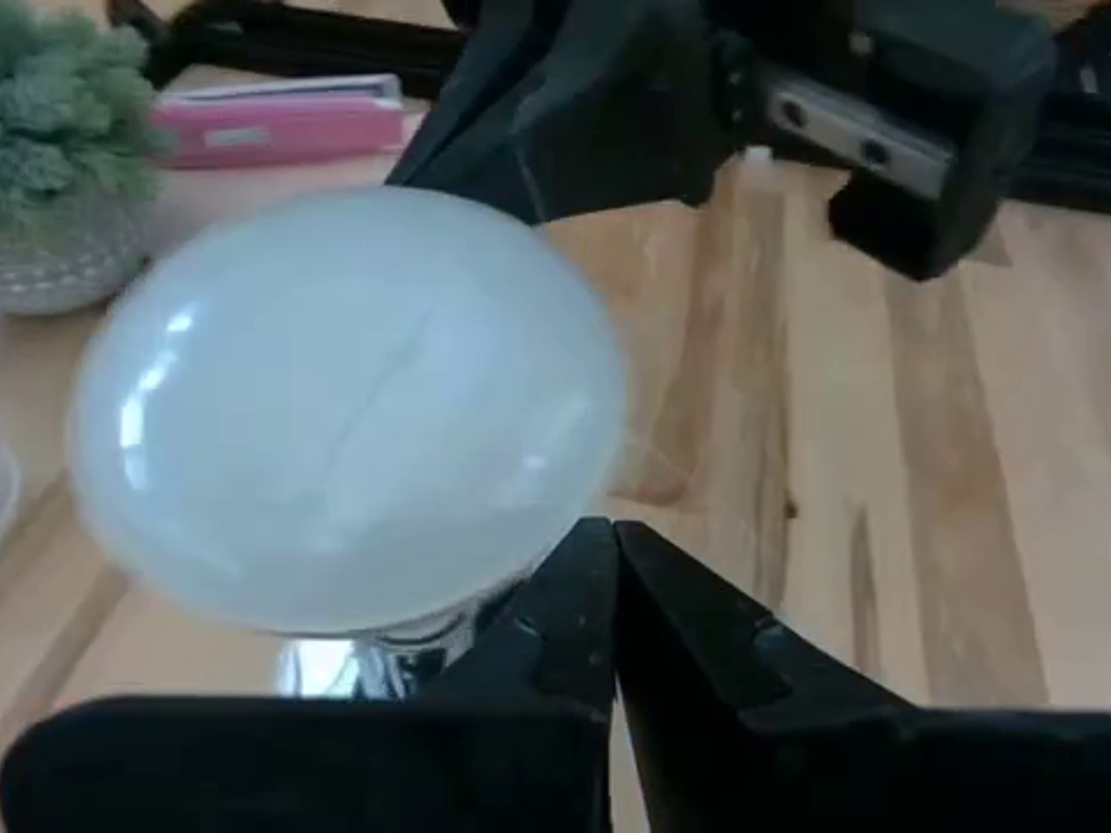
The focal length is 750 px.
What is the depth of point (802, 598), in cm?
28.7
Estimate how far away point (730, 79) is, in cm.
16.1
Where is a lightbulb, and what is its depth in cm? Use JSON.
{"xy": [352, 394], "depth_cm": 12.0}
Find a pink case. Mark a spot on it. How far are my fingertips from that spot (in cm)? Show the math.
Where the fingertips would meet: pixel (589, 555), depth ≈ 11.0 cm
Pink case: pixel (244, 130), depth ≈ 43.1 cm
Ahead = object depth - fingertip depth = 43.1 - 11.0 = 32.1 cm
Right of the fingertips ≈ -17.0 cm
Down from the fingertips ≈ -18.9 cm
Distance = √(ahead² + right² + down²) = √(32.1² + (-17.0)² + (-18.9)²) = 40.9 cm
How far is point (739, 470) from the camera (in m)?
0.325
